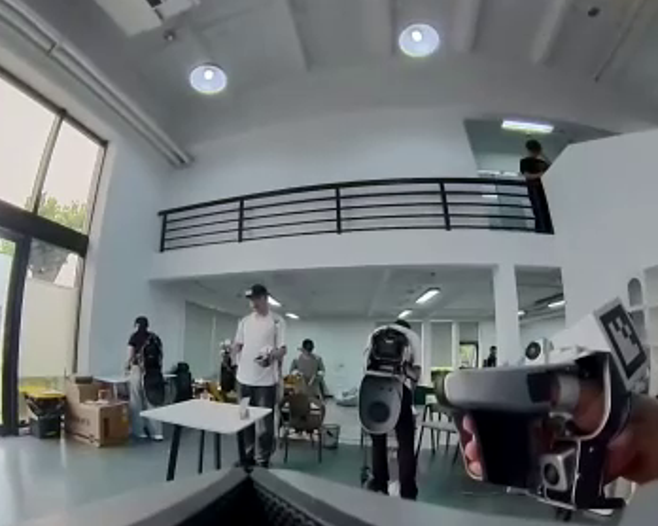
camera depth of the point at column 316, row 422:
3.09 m
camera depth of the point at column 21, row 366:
1.86 m
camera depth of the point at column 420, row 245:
3.82 m
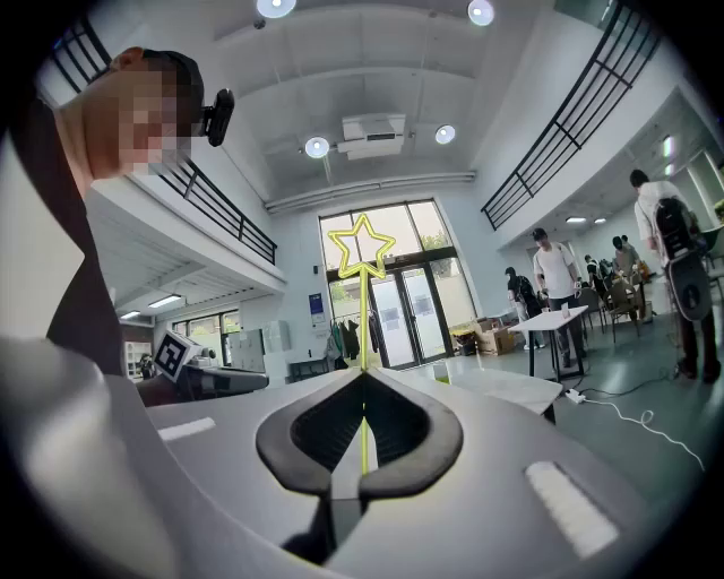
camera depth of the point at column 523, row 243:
3.85 m
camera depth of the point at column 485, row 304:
3.60 m
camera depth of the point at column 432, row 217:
4.61 m
